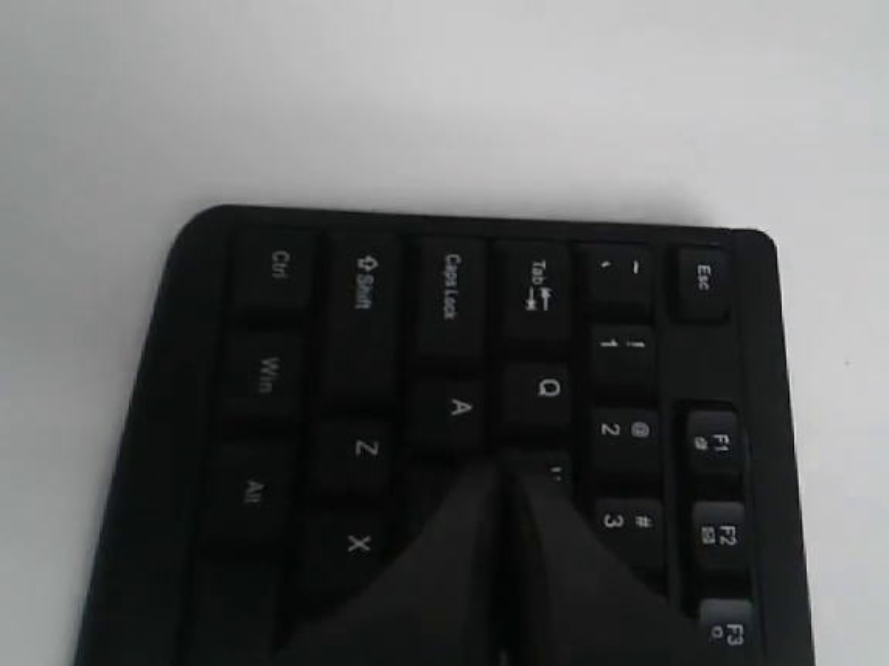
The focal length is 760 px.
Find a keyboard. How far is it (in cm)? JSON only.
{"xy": [338, 356], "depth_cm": 16.1}
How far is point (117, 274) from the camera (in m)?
0.179
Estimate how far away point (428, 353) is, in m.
0.162
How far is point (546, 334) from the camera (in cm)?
16.6
